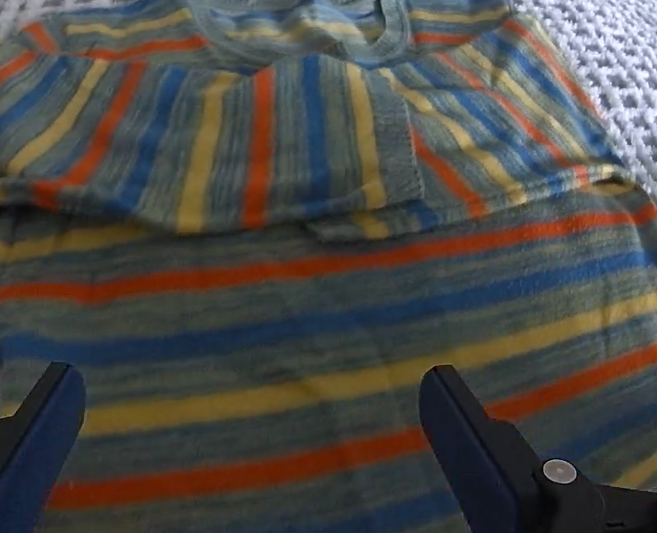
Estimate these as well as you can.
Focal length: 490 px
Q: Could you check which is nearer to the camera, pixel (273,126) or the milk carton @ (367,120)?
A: Not found.
